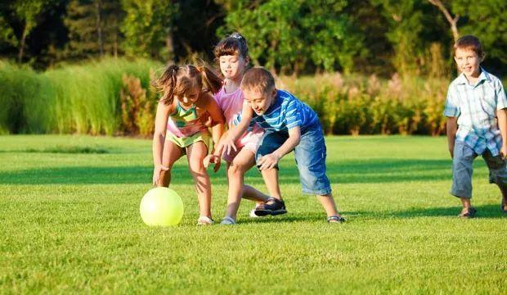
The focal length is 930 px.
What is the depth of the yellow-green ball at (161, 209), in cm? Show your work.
Edge pixels: (139, 207), (184, 207)
Real size ≈ 34.7 cm
Size in the image = 184 - 139 = 45 px
Depth = focal length × real size / size in the image = 930 × 34.7 / 45 = 717.1 cm
